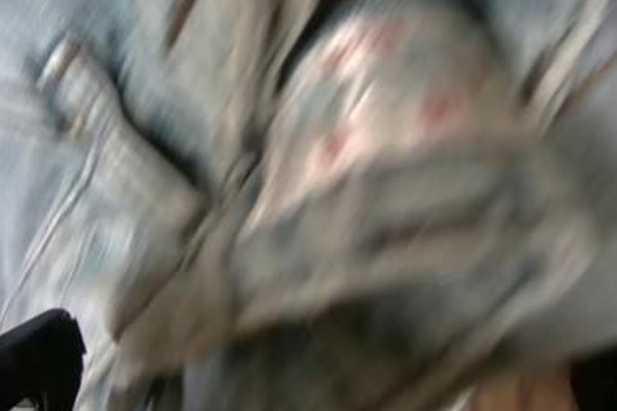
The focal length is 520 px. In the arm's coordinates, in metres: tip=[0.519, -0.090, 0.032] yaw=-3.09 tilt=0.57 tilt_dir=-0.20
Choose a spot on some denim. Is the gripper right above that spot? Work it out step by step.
Denim: at (66, 4)
Going straight down, the gripper lands at: (324, 339)
Offset right in the image ≈ -0.063 m
Offset up in the image ≈ 0.058 m
Image right, in the arm's axes = (cos(yaw), sin(yaw)) = (cos(-3.09), sin(-3.09)) = (-0.999, -0.052)
Image up, in the arm's axes = (-sin(yaw), cos(yaw)) = (0.052, -0.999)
Move = offset right × image right + offset up × image up = -0.063 × (-0.999, -0.052) + 0.058 × (0.052, -0.999) = (0.066, -0.055) m
Goal = tip + move = (0.519, -0.090) + (0.066, -0.055) = (0.585, -0.145) m
Length of the move = √(0.066² + (-0.055)²) = 0.086 m
Lined up (within 0.02 m)? 0.086 ≥ 0.02, so no
